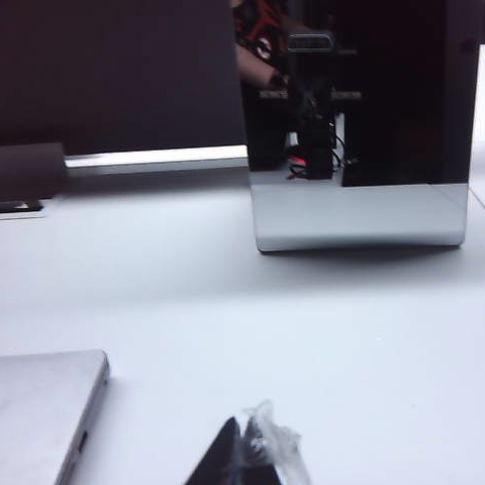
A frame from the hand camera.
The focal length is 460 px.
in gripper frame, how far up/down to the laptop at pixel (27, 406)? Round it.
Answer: 15 centimeters down
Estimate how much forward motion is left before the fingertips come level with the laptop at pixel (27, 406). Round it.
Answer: roughly 12 centimeters
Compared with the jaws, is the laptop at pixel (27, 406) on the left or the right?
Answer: left
